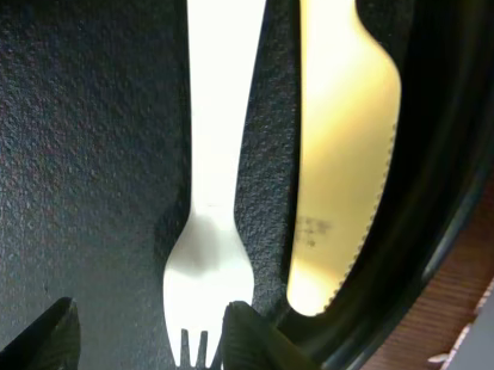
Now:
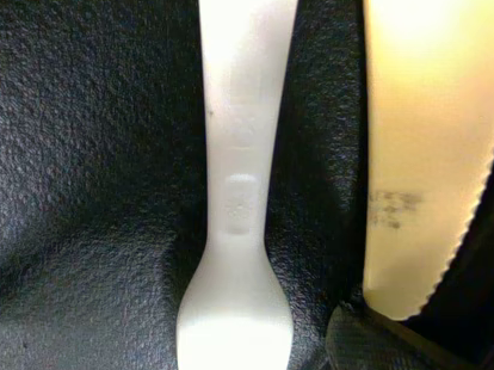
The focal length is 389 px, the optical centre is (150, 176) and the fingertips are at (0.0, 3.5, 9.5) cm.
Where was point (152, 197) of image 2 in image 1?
[149, 171]
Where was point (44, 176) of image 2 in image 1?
[67, 152]
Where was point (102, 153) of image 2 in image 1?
[111, 136]
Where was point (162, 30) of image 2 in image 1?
[159, 44]
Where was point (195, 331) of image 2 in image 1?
[178, 285]
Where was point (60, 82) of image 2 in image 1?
[82, 81]
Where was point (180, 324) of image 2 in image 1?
[166, 277]
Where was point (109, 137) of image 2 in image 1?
[117, 124]
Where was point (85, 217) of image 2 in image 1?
[97, 185]
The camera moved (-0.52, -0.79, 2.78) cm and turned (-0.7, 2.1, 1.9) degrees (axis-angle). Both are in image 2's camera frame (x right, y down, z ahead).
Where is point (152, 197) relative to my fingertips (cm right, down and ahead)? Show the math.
In image 1: (149, 171)
Lens distortion: small
Without the rotation = (149, 171) rotated by (0.7, -2.1, -1.9) degrees = (134, 167)
Parallax in y = 167 - 197 = -30 px
Pixels from centre = 167 - 176 = -9 px
Depth = (focal length * move down - pixels from centre * move ahead) / parallax = (389 * (-0.79) - (-9) * 2.78) / (-30) = (-307.31 - (-25.02)) / (-30) = -282.29 / (-30) = 9.4 cm
Right of the camera = (x - centre x) * depth / focal length = (152 - 150) * 9.4 / 389 = 0.0 cm
Down from the camera = (y - centre y) * depth / focal length = (197 - 176) * 9.4 / 389 = 0.5 cm
Offset = (right, down, depth) - fingertips = (0.0, 0.5, 9.4) - (0.0, 3.5, 9.5) = (0.0, -3.0, -0.1) cm
Would the fingertips close on that exact spot? no
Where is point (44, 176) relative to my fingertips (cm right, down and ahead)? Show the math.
In image 1: (67, 152)
Lens distortion: small
Without the rotation = (67, 152) rotated by (0.7, -2.1, -1.9) degrees = (51, 150)
Parallax in y = 150 - 176 = -26 px
Pixels from centre = 150 - 176 = -26 px
Depth = (focal length * move down - pixels from centre * move ahead) / parallax = (389 * (-0.79) - (-26) * 2.78) / (-26) = (-307.31 - (-72.28)) / (-26) = -235.03 / (-26) = 9.0 cm
Right of the camera = (x - centre x) * depth / focal length = (44 - 150) * 9.0 / 389 = -2.5 cm
Down from the camera = (y - centre y) * depth / focal length = (176 - 176) * 9.0 / 389 = 0.0 cm
Offset = (right, down, depth) - fingertips = (-2.5, 0.0, 9.0) - (0.0, 3.5, 9.5) = (-2.5, -3.5, -0.5) cm
Would the fingertips close on that exact spot? no
